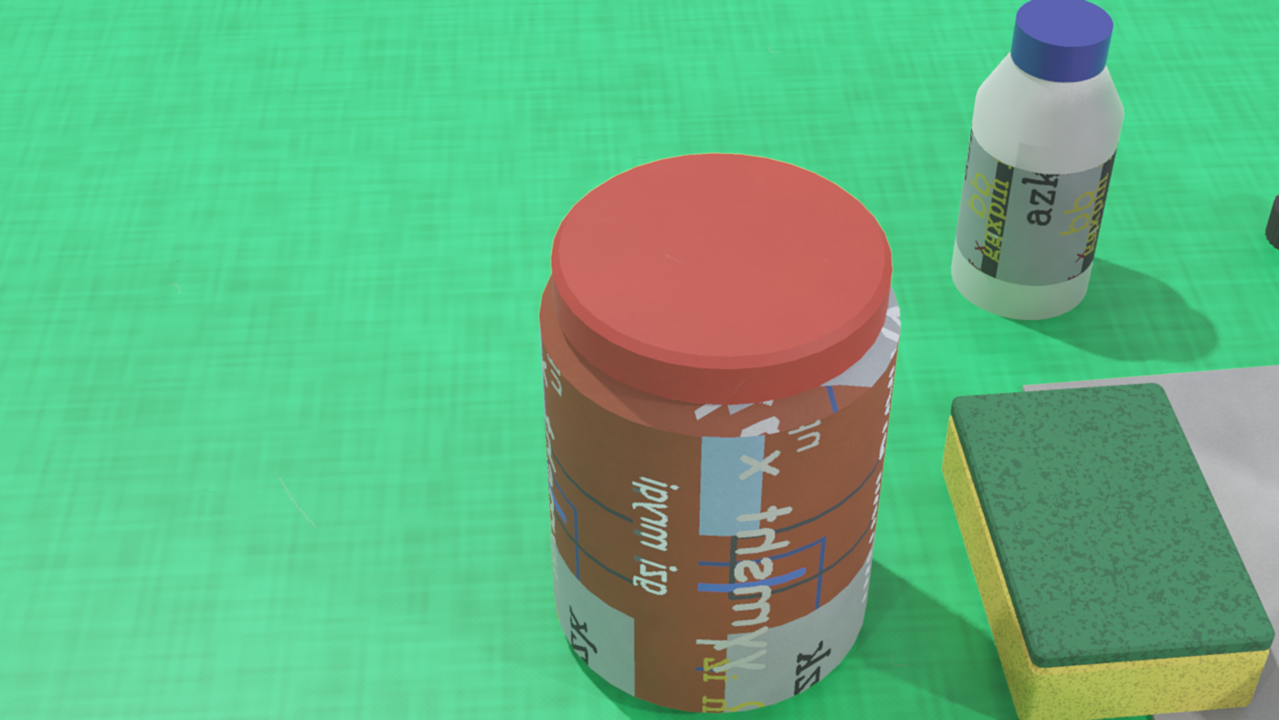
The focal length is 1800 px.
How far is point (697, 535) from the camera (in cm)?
43.6
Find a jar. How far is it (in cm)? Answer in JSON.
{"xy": [715, 426], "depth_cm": 41.3}
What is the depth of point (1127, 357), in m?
0.60
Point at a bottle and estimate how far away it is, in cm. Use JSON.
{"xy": [1039, 164], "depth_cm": 56.8}
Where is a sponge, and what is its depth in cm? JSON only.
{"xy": [1102, 555], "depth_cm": 48.8}
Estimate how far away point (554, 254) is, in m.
0.43
